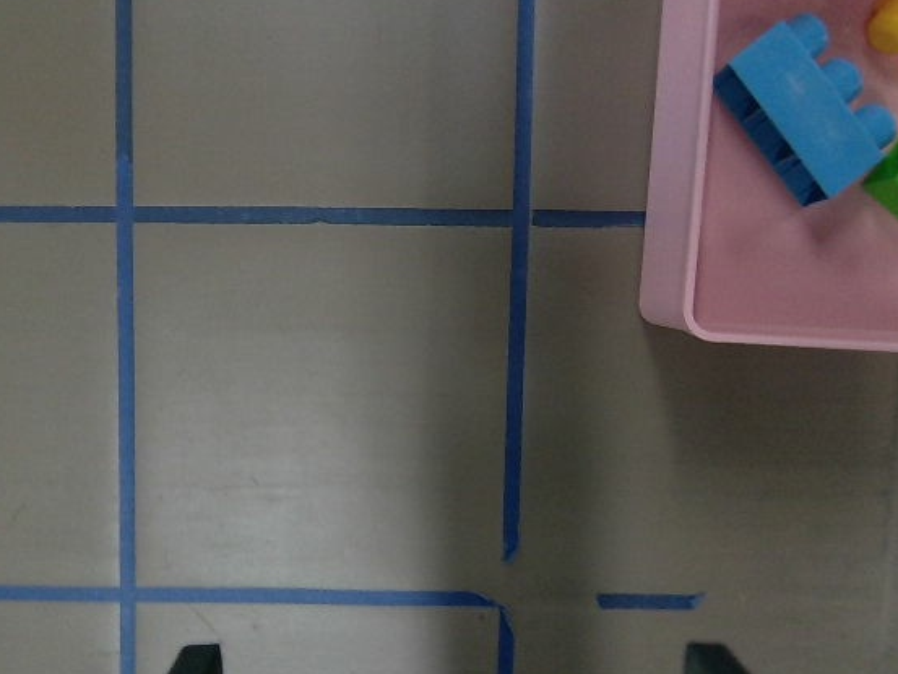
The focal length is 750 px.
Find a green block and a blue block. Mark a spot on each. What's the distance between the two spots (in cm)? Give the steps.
Green block: pixel (892, 179), depth ≈ 42.7 cm
Blue block: pixel (788, 98), depth ≈ 41.2 cm
Offset in the image plane ≈ 7.8 cm
Depth offset = 42.7 − 41.2 = 1.5 cm
Total distance = √(offset in the image plane² + depth offset²) = √(7.8² + 1.5²) = 7.9 cm
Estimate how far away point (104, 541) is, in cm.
47.4
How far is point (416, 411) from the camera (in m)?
0.467
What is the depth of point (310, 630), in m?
0.478
